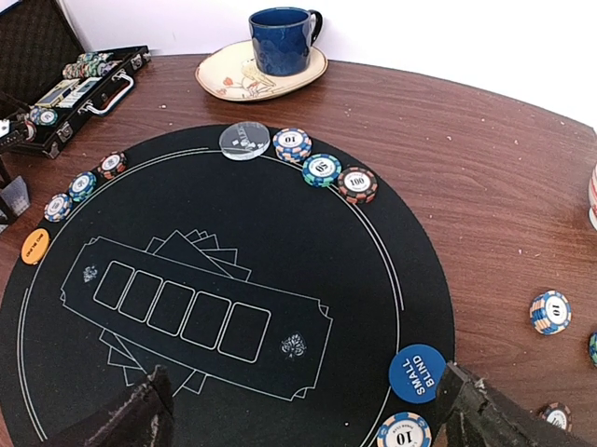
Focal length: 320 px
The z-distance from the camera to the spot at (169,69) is 50.3 cm.
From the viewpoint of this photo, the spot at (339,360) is 22.8 cm away.
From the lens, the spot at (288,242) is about 28.9 cm away.
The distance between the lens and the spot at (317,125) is 38.6 cm.
